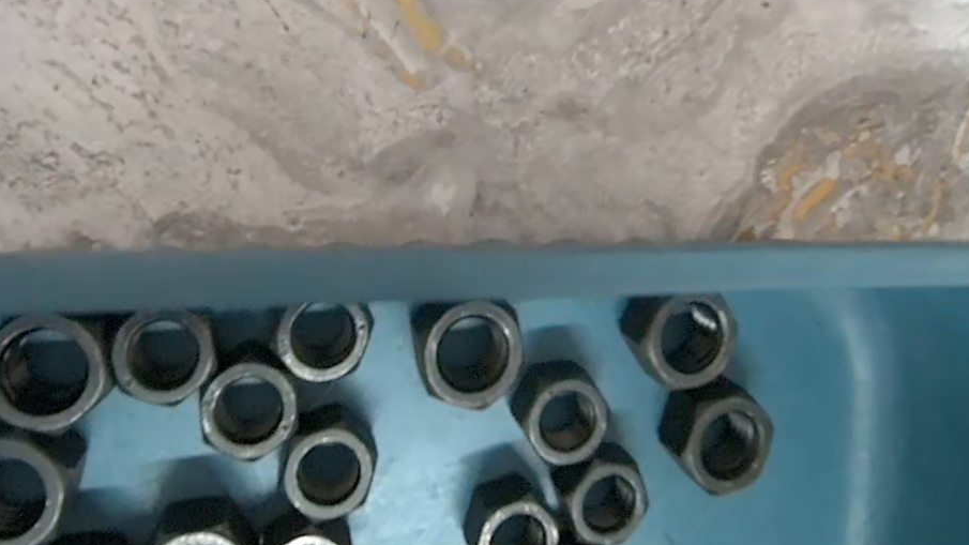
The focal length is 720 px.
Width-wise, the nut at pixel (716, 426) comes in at 2.4 cm.
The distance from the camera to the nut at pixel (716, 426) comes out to 16.3 cm.
